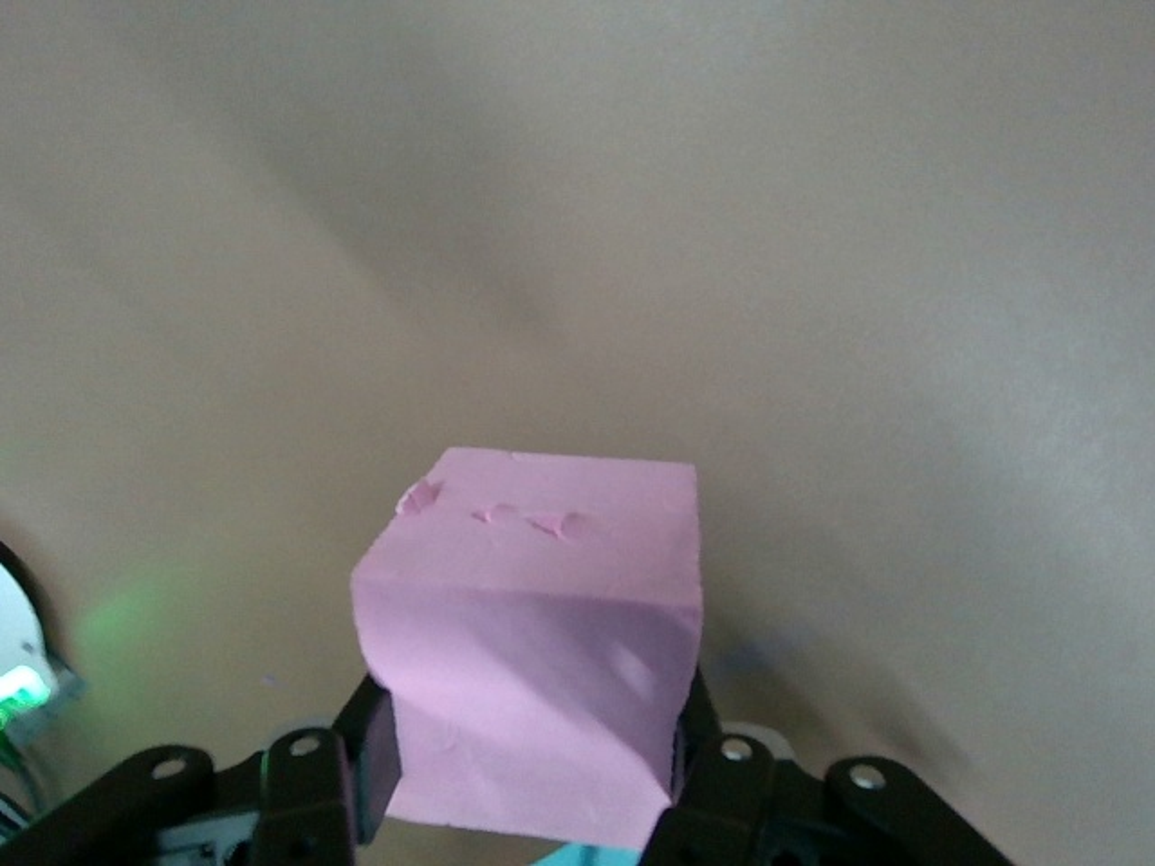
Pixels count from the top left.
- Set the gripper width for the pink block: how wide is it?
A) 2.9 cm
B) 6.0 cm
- B) 6.0 cm
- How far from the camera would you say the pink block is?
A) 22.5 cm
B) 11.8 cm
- B) 11.8 cm
